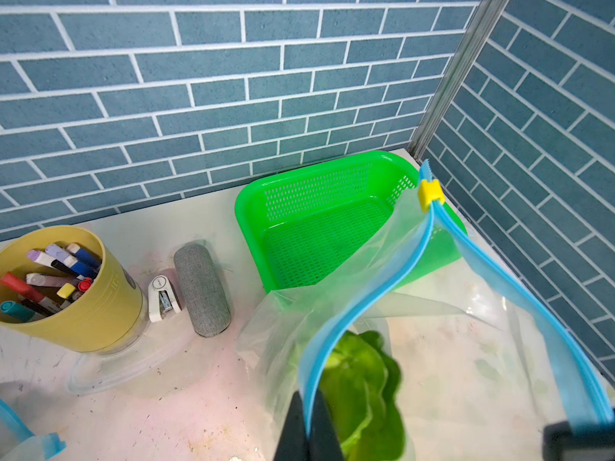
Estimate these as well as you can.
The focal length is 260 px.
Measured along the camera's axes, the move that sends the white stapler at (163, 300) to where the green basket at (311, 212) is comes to 237 millimetres to the right, 148 millimetres up and 150 millimetres forward.
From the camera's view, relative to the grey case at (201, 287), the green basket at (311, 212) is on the right.
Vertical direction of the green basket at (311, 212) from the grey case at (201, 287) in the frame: up
